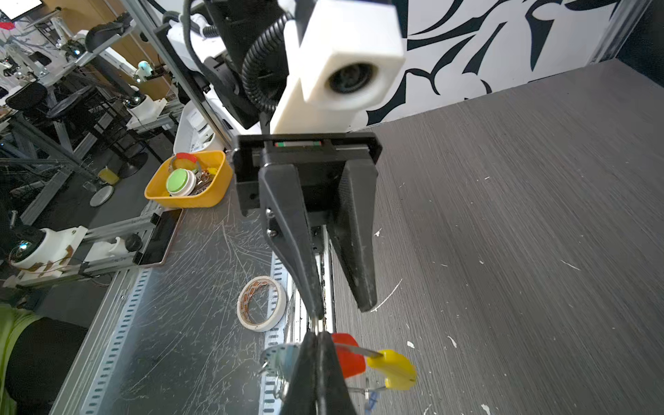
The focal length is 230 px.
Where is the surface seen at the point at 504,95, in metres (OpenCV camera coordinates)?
(0.467, -0.265, 0.579)

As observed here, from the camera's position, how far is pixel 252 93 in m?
0.169

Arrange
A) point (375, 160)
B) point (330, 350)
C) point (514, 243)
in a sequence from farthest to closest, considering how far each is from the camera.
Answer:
point (514, 243)
point (375, 160)
point (330, 350)

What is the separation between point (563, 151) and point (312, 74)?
0.618m

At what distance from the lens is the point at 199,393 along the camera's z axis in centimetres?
40.4

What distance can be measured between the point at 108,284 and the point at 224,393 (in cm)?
49.2

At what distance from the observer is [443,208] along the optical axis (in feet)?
1.525

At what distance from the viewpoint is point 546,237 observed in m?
0.386

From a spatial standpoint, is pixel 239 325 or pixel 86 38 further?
pixel 86 38

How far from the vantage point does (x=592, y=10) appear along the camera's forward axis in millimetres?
528

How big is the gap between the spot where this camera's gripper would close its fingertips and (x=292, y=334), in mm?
356

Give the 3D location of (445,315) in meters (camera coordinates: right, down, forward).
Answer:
(0.203, 0.156, 0.368)

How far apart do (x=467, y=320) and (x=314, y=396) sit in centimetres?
39.1

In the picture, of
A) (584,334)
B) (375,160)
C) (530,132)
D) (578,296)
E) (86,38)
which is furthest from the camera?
(86,38)

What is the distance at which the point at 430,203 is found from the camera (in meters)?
0.478

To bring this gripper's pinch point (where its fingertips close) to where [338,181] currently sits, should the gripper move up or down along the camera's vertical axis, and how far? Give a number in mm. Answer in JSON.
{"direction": "up", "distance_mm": 68}

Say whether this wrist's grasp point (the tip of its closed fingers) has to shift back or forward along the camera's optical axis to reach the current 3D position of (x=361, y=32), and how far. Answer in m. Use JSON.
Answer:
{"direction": "back", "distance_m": 0.018}

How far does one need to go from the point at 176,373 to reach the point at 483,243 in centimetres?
60.1

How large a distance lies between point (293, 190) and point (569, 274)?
464 mm

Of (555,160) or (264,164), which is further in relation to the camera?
(555,160)

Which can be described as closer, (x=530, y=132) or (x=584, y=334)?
(x=584, y=334)

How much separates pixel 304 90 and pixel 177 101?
1.266m

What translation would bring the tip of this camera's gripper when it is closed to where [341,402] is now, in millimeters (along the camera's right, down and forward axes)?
(7, -5, -35)

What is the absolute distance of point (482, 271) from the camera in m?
0.386

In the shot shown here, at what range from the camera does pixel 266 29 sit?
15.4 centimetres

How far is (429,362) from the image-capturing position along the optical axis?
0.342 m

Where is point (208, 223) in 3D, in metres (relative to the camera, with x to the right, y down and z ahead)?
(-0.287, 0.033, 0.622)
